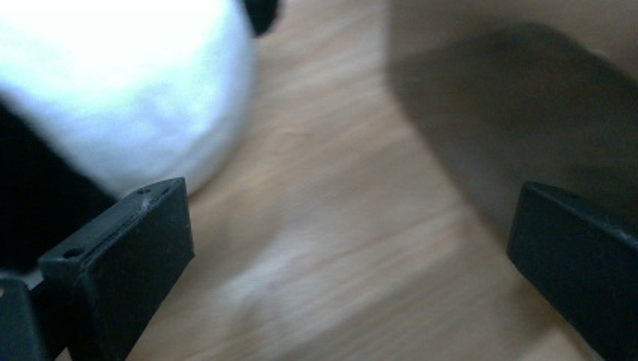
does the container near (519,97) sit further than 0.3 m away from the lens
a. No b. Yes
a
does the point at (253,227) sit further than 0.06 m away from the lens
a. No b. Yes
b
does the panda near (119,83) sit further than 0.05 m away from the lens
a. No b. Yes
b
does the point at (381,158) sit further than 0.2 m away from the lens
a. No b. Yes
a
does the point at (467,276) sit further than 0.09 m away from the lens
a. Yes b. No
a
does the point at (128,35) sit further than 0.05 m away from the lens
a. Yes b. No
a
